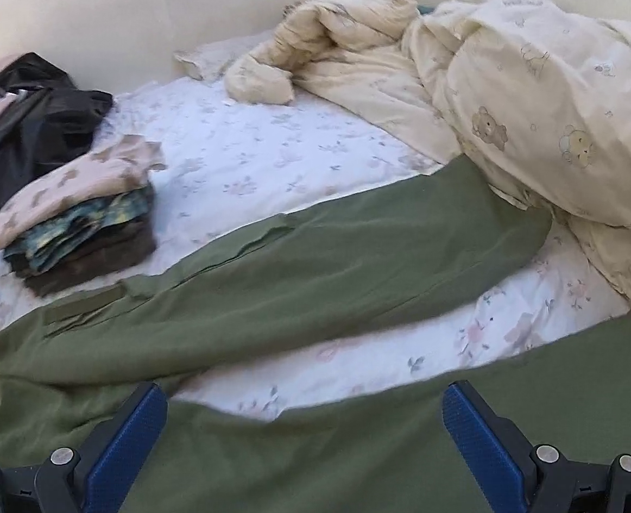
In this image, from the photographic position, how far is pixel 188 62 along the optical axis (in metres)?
1.078

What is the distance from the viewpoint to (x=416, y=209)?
0.444 m

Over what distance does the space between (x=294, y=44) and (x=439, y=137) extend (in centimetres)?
47.7

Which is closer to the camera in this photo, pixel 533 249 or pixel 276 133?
pixel 533 249

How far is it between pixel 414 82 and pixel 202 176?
0.453m

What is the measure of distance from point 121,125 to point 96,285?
29.15 inches

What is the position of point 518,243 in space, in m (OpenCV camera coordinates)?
(0.264, -0.023, 0.378)

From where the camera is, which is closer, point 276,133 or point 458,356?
point 458,356

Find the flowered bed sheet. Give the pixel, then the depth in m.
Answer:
(264,155), 0.584 m

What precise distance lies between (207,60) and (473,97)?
100.8cm

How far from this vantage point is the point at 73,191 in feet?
1.237

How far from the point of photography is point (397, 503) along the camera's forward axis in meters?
0.212

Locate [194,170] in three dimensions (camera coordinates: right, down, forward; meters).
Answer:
(-0.221, -0.163, 0.578)

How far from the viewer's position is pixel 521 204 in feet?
1.404

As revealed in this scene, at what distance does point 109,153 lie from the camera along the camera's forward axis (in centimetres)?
42.7

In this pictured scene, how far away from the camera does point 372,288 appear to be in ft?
1.174

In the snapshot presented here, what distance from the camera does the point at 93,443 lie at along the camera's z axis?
6.4 centimetres

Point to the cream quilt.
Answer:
[563,107]

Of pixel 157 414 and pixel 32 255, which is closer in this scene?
pixel 157 414
